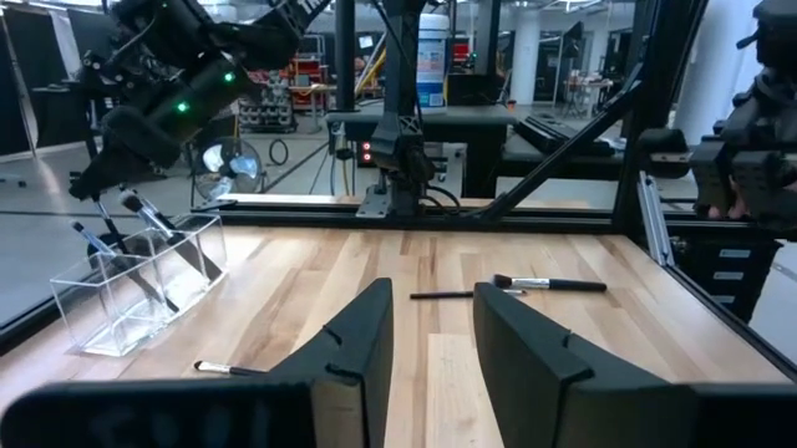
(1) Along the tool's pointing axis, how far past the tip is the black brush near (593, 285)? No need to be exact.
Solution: The forward distance from the fingertips along the tool axis to the black brush near (593, 285) is 34 cm.
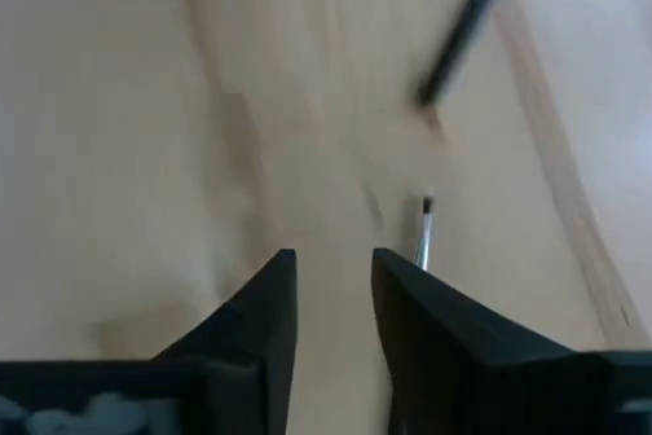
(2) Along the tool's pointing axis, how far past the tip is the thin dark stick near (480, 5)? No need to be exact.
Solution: The forward distance from the fingertips along the tool axis to the thin dark stick near (480, 5) is 7 cm.
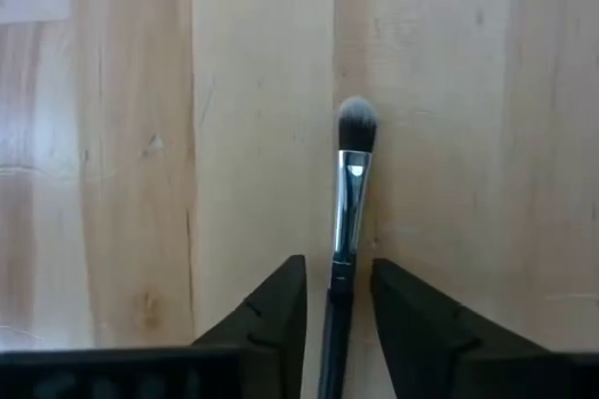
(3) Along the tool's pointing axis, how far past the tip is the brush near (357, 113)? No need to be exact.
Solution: The forward distance from the fingertips along the tool axis to the brush near (357, 113) is 1 cm.
